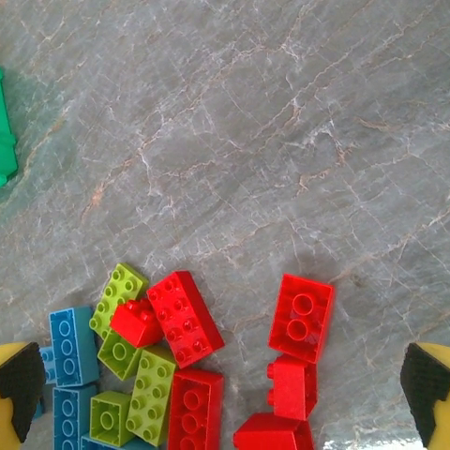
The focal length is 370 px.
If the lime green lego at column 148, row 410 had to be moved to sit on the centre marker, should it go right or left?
Right
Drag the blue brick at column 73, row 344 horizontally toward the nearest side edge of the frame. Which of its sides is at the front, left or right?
Left
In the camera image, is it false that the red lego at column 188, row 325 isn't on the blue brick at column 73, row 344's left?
No
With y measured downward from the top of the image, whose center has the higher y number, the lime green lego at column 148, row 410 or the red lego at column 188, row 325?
The lime green lego
